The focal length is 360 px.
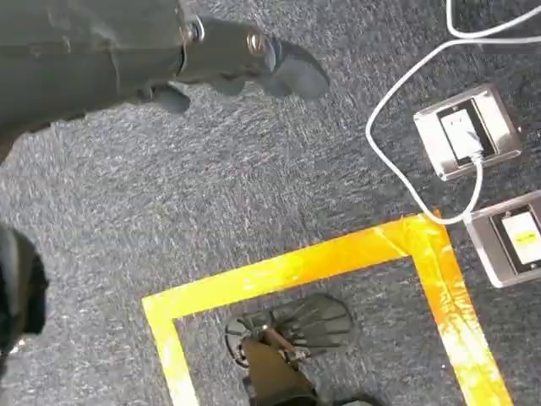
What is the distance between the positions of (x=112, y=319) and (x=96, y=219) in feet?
0.70

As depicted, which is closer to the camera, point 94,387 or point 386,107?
point 386,107

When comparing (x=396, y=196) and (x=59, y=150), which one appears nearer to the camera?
(x=396, y=196)

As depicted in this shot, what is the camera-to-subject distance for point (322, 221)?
61.0 centimetres

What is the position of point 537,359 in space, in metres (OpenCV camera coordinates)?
(0.367, 0.217, 0.524)

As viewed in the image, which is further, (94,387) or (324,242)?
(94,387)

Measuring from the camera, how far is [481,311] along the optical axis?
0.54m

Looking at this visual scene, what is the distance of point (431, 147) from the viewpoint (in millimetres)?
558

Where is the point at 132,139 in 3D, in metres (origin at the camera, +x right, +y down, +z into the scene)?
(-0.279, -0.129, 0.710)

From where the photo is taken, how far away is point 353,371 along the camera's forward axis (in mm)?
598

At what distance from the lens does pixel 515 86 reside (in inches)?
20.84

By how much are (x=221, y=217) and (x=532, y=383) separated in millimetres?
524

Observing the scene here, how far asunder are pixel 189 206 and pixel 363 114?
1.139 ft

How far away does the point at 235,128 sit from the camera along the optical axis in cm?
65.0

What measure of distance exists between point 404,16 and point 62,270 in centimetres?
82.2

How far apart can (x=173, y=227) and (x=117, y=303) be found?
0.21 m

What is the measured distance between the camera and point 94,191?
0.74 m

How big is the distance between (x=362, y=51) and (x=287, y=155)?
0.662 feet

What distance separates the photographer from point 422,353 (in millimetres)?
568

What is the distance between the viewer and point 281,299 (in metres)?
0.63

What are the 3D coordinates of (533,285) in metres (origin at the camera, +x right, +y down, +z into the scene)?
(0.361, 0.114, 0.522)
